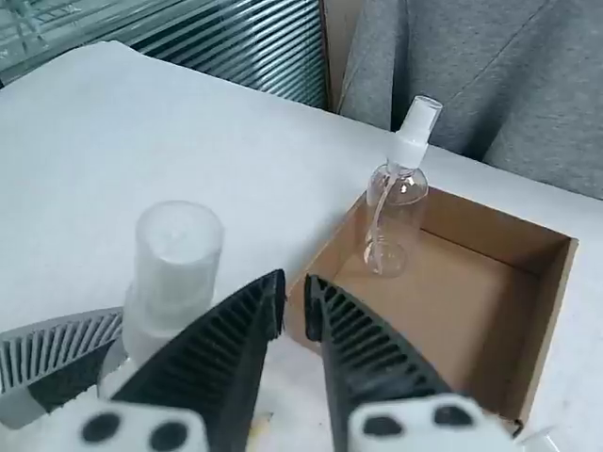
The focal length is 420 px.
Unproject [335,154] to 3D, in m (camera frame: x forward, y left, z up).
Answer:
(0.452, -0.029, 0.076)

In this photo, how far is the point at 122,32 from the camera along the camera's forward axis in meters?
0.689

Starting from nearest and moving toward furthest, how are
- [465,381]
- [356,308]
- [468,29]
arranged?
[356,308] < [465,381] < [468,29]

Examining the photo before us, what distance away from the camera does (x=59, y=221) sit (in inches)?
15.09

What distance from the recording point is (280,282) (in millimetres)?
137

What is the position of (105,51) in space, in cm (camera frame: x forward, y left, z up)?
(61.8, 29.6, 25.4)

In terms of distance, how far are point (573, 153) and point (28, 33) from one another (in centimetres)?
67.9

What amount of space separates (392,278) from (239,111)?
0.947 feet

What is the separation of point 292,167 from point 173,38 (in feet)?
1.622

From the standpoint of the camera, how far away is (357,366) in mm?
94

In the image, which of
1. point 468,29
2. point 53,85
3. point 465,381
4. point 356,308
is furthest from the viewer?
point 53,85

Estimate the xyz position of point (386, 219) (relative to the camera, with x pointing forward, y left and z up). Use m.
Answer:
(0.300, -0.055, 0.005)

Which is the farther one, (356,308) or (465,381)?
(465,381)

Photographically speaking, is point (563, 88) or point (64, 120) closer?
point (563, 88)

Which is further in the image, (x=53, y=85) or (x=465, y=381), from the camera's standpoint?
(x=53, y=85)

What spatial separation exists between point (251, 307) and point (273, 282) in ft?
0.044

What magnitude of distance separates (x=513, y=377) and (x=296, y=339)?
0.146 m

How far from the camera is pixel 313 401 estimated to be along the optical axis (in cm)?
27.6

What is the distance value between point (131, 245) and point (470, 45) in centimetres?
35.2

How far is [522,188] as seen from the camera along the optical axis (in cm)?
41.2

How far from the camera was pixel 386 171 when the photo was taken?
0.283 m

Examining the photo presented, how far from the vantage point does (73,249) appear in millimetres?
362

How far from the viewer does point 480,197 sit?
1.336 feet
